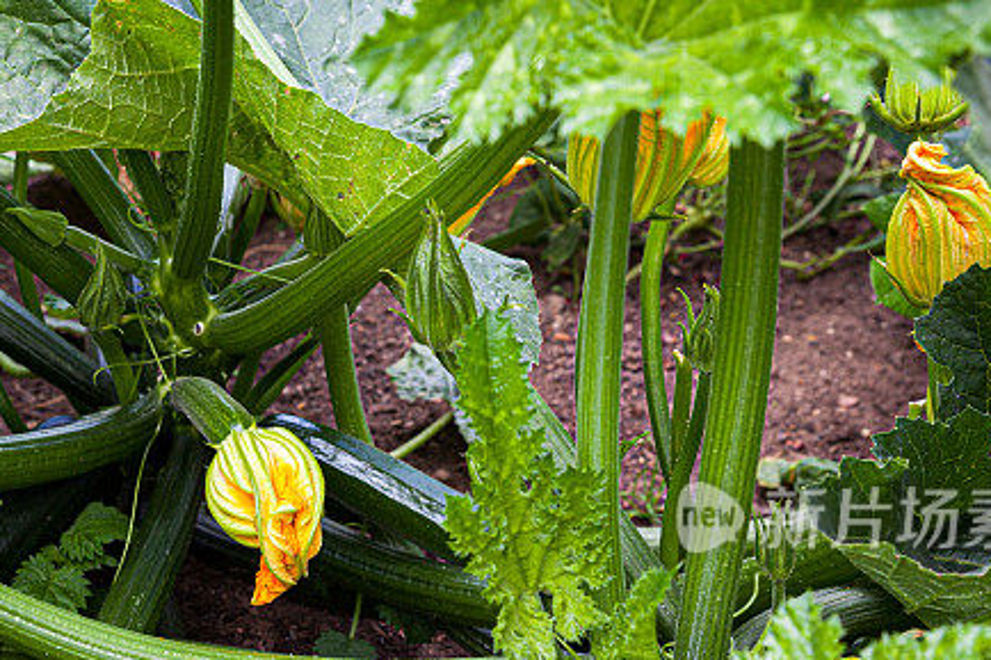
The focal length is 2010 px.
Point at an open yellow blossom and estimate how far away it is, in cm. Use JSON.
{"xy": [268, 503], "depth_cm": 100.2}
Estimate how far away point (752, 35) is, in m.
0.729
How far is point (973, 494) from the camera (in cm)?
97.4
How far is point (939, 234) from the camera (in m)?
1.067
